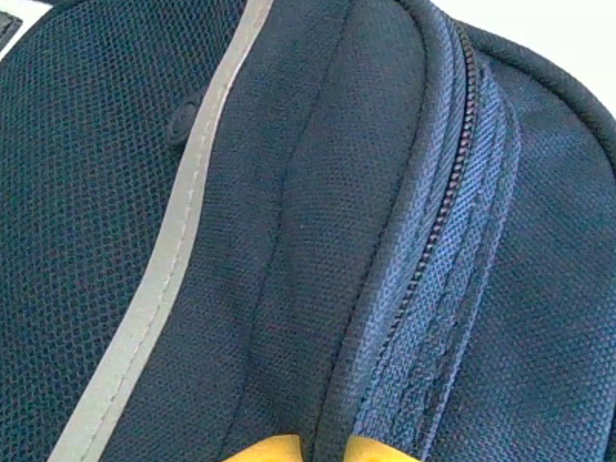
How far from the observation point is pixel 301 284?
10.0 cm

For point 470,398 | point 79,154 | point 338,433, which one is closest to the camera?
point 338,433

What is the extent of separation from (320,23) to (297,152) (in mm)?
31

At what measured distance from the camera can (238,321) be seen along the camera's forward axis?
0.381 ft

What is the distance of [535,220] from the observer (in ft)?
0.396

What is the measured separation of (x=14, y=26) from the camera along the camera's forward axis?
30.2cm

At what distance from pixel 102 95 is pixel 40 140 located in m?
0.019

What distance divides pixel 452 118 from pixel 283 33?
50mm

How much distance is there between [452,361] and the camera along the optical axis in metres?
0.099

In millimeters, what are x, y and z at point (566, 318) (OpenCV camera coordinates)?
(49, 17, 112)

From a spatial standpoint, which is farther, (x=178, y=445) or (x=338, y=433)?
(x=178, y=445)

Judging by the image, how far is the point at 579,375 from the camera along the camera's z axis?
0.348ft

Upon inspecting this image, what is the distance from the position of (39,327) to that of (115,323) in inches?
0.75

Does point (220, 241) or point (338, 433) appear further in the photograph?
point (220, 241)

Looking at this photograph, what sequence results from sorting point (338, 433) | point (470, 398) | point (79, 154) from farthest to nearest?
1. point (79, 154)
2. point (470, 398)
3. point (338, 433)

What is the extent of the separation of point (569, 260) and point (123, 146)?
0.102m

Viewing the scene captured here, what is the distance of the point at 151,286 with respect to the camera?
128 millimetres

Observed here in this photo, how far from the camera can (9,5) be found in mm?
313

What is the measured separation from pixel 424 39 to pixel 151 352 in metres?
0.080

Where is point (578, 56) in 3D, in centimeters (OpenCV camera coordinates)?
(22.6, -14.6, 50.2)

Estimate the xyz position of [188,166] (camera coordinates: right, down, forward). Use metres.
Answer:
(-0.026, -0.014, 0.131)

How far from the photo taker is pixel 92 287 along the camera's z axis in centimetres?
13.1

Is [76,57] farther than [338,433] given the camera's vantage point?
Yes
